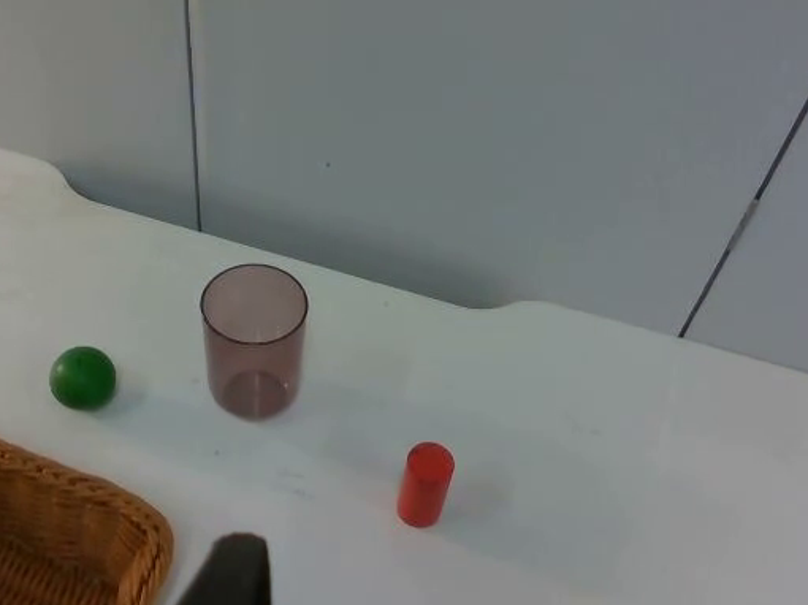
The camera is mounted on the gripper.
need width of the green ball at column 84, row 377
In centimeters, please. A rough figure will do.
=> approximately 4 cm
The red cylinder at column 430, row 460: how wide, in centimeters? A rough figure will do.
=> approximately 3 cm
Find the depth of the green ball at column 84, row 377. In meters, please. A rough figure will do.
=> approximately 0.65 m
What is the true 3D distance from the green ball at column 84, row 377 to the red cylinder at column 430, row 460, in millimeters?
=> approximately 239 mm
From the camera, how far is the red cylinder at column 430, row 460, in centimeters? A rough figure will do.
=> approximately 60 cm
